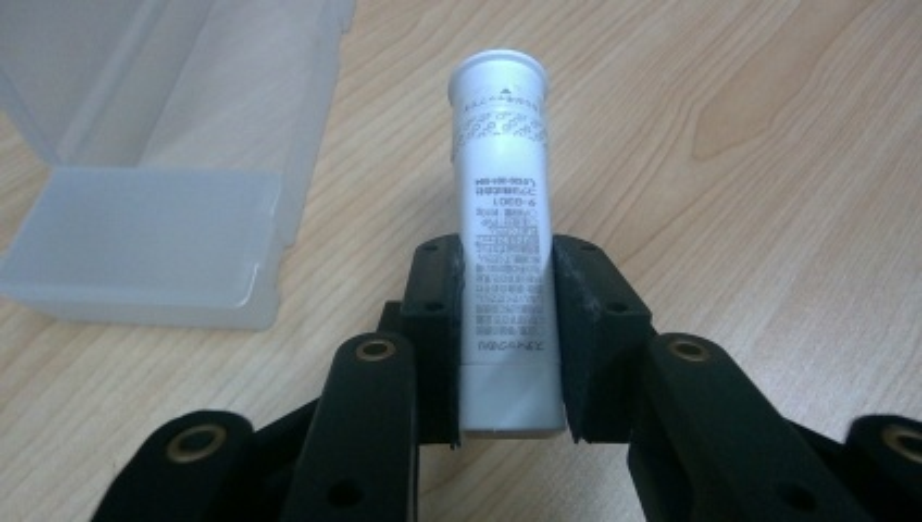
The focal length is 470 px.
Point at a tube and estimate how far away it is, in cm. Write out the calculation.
Position in the image: (503, 233)
Endpoints: (461, 243), (550, 241)
Apparent size = √((550 - 461)² + (243 - 241)²) = 89 px
Physical size ≈ 1.9 cm
Distance = focal length · physical size / apparent size = 470 · 1.9 / 89 = 10.0 cm
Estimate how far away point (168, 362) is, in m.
0.140
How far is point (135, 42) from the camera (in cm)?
17.6
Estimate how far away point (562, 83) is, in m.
0.186
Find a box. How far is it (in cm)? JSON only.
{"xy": [153, 172], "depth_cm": 14.1}
